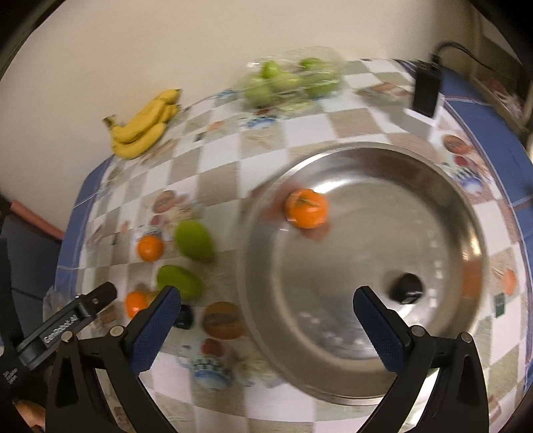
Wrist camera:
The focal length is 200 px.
### More than 7.5 centimeters wide: is that true of the orange @ column 306, row 206?
No.

### Compute the norm of the vector from the orange @ column 306, row 206 to the steel bowl @ column 398, row 215. A rough figure will do.
10 centimeters.

